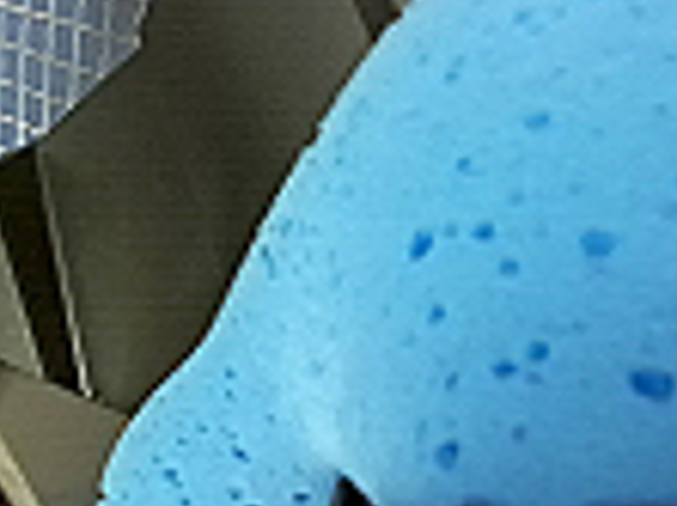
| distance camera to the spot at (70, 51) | 65 centimetres |
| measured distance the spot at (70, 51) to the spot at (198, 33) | 48 centimetres |
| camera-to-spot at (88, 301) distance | 38 centimetres |
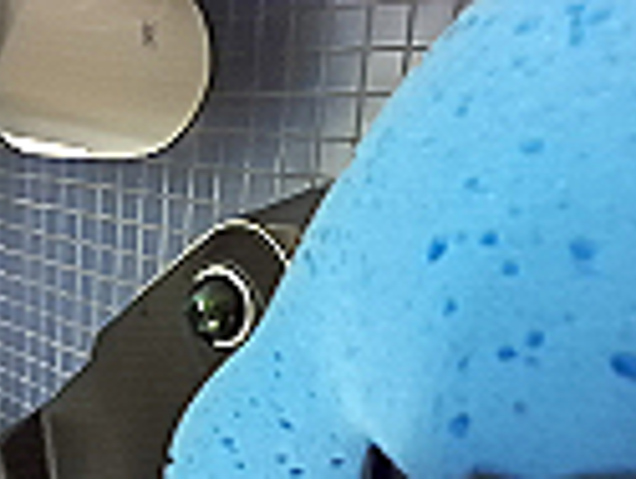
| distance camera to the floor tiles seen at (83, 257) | 78 centimetres |
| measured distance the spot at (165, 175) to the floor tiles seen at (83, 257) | 24 centimetres |
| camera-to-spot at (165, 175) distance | 68 centimetres |
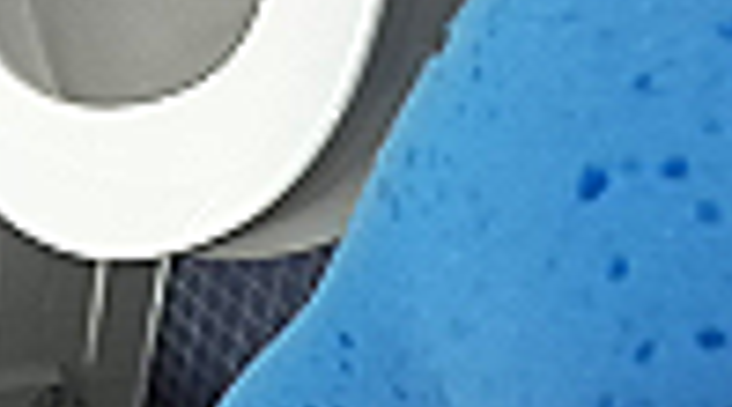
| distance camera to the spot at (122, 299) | 115 centimetres |
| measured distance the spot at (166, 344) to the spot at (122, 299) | 11 centimetres |
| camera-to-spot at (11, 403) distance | 105 centimetres |
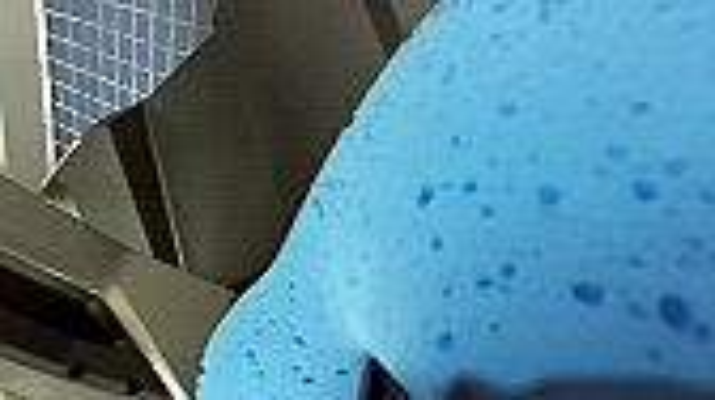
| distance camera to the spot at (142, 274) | 22 centimetres |
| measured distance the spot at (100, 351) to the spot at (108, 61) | 74 centimetres |
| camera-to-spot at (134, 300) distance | 21 centimetres |
